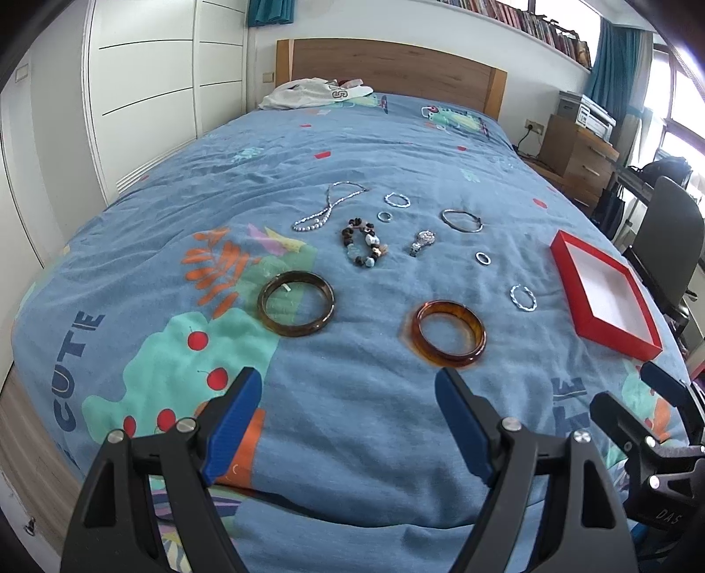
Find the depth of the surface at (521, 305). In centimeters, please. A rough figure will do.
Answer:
27 cm.
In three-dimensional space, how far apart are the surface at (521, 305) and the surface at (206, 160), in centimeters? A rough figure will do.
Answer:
70 cm.
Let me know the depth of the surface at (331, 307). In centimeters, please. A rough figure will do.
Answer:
25 cm.
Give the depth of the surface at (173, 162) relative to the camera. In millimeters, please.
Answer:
567 mm.
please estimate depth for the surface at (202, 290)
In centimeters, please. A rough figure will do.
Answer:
26 cm.
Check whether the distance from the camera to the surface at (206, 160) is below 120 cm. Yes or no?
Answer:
Yes.
